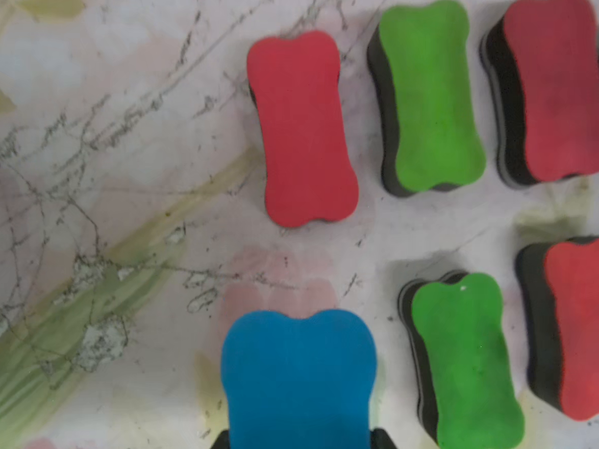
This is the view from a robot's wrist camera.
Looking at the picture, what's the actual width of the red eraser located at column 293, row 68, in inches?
The red eraser located at column 293, row 68: about 1.3in.

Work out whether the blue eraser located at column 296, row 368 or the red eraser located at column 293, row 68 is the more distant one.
The red eraser is deeper.

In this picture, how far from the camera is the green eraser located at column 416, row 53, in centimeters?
13.8cm, roughly.

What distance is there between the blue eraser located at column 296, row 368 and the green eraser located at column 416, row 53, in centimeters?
approx 12.4cm

